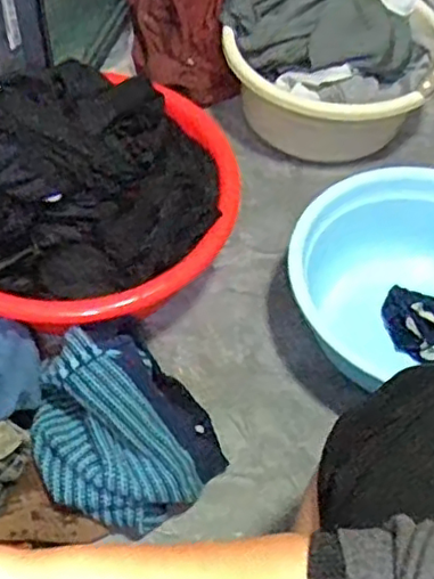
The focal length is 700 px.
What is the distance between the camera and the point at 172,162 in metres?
1.023

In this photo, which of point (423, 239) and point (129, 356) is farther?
point (423, 239)

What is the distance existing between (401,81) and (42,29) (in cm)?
60.5

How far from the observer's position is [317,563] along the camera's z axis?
0.340 m

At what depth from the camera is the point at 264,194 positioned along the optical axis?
3.965 ft

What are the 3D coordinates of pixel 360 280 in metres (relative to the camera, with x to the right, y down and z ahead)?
(0.218, -0.012, 1.086)

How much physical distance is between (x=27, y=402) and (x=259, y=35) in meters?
0.739

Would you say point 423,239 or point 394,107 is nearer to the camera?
point 423,239

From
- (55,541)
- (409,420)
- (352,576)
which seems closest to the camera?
(352,576)

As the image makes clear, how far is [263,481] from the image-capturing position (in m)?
0.925

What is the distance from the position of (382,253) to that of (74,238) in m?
0.465

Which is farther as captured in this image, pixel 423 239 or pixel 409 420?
pixel 423 239

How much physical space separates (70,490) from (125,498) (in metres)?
0.070

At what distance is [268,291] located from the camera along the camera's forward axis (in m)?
1.106

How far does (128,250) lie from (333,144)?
0.498 meters

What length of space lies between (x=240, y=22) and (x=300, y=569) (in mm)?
1093

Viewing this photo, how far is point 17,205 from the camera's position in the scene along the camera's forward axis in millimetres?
931

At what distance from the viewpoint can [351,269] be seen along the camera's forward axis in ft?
3.522

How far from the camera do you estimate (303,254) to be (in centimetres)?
99.0

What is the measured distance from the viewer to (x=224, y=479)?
91.7 centimetres

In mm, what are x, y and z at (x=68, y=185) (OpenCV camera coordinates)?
(-200, -140, 946)

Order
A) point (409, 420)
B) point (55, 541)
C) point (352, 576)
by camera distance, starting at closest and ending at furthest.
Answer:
point (352, 576) → point (409, 420) → point (55, 541)

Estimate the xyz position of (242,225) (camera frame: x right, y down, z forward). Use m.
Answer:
(0.041, -0.106, 1.185)
